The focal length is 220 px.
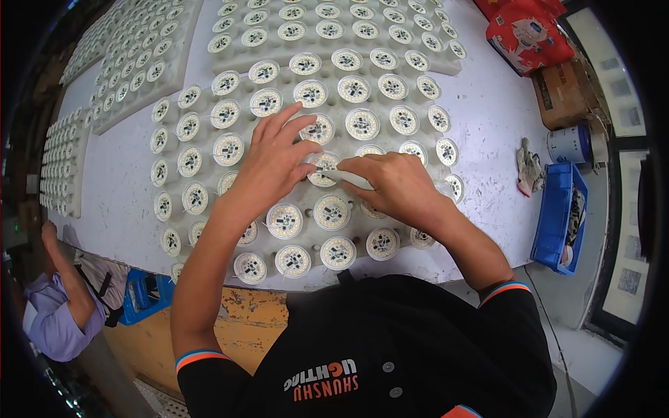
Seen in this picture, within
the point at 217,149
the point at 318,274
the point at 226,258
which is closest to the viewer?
the point at 226,258

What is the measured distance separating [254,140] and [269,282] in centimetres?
27.0

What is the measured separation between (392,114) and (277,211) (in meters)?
0.243

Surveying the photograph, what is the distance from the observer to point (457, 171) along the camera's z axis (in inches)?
16.23

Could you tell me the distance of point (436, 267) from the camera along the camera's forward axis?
0.421m

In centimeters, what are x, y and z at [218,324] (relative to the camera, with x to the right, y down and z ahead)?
(-76.5, 79.8, 116.8)

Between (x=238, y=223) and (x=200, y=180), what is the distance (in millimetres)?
183

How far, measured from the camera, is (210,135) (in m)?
0.335

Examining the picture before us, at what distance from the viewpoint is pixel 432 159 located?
1.213 feet

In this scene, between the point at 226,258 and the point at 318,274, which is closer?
the point at 226,258

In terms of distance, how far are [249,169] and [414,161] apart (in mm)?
194

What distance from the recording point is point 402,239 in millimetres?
374

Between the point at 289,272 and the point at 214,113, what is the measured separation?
294 millimetres

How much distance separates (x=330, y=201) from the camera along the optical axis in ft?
1.043

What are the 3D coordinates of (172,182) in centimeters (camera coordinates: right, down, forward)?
(-30.8, -5.2, 33.3)

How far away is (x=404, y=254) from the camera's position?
41.6cm

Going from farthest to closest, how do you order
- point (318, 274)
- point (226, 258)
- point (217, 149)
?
1. point (318, 274)
2. point (217, 149)
3. point (226, 258)

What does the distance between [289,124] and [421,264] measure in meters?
0.371

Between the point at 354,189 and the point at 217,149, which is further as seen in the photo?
the point at 217,149

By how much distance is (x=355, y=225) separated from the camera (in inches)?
14.19

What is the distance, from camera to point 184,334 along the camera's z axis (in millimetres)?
187

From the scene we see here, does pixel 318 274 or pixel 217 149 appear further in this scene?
pixel 318 274

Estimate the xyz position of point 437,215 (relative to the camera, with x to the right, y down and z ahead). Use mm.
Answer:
(120, 8, 219)
